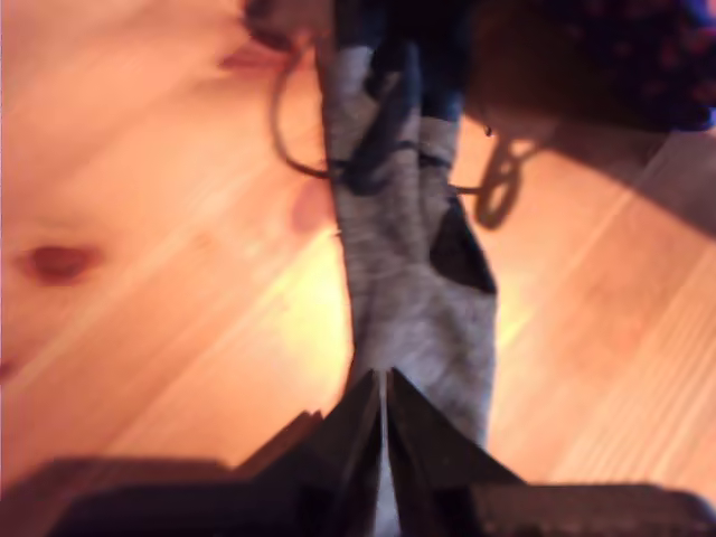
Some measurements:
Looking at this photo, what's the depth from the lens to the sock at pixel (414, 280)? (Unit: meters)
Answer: 0.231 m
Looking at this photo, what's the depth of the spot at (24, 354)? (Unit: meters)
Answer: 0.204 m
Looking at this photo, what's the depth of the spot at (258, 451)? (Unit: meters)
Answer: 0.206 m
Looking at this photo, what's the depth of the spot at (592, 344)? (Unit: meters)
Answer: 0.236 m
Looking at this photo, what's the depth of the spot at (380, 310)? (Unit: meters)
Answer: 0.226 m
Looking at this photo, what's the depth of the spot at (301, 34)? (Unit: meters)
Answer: 0.258 m
